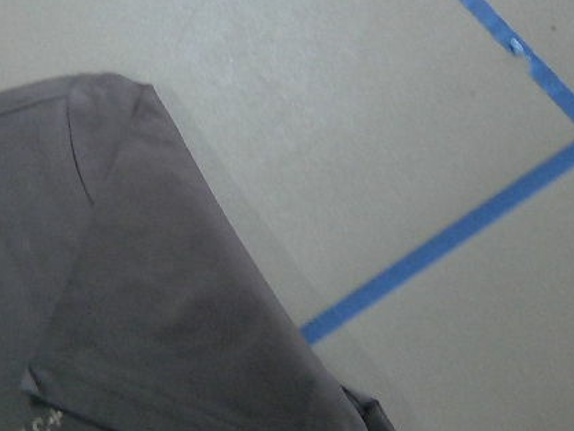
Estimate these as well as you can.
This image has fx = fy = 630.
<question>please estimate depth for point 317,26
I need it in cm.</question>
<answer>Its depth is about 34.6 cm.</answer>
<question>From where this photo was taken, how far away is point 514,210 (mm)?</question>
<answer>310 mm from the camera.</answer>
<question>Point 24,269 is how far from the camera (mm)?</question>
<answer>Looks like 316 mm.</answer>
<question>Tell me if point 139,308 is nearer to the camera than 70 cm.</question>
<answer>yes</answer>
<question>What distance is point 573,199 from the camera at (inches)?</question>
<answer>12.2 in, roughly.</answer>
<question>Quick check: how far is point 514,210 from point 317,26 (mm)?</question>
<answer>Just about 140 mm.</answer>
